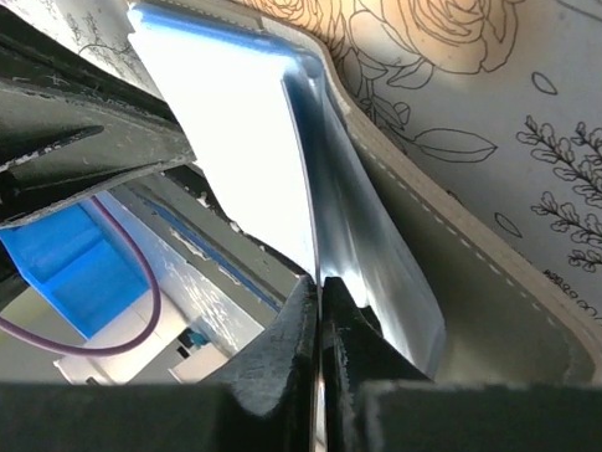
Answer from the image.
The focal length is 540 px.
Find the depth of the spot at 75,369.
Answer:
704 mm
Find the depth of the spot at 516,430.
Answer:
31 mm
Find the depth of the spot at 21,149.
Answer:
187 mm
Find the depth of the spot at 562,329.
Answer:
110 mm
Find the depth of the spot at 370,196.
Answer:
124 mm
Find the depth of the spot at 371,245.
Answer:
136 mm
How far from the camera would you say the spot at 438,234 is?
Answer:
119 mm
